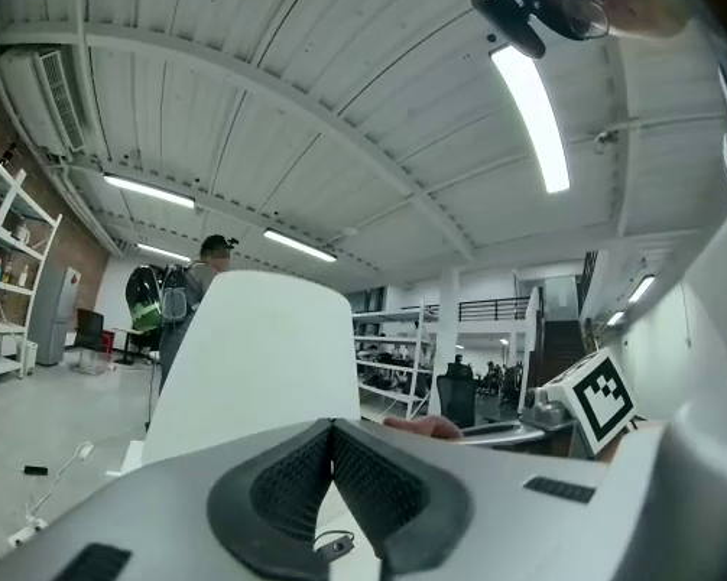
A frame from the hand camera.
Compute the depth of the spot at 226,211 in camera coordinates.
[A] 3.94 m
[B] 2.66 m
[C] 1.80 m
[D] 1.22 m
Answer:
[B] 2.66 m
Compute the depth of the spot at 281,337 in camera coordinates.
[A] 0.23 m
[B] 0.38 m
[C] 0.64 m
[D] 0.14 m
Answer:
[D] 0.14 m
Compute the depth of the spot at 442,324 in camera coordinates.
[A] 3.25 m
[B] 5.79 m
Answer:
[A] 3.25 m
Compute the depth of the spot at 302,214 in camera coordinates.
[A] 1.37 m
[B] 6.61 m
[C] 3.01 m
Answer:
[C] 3.01 m
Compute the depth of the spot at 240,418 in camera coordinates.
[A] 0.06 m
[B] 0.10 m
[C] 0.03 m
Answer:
[B] 0.10 m
